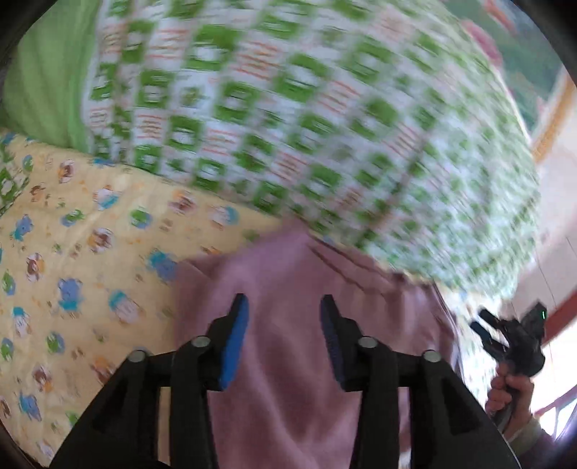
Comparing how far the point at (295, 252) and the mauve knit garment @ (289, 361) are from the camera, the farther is the point at (295, 252).
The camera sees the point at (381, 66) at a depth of 135 millimeters.
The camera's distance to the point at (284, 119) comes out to 190 millimeters.
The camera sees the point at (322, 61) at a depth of 140 millimeters.
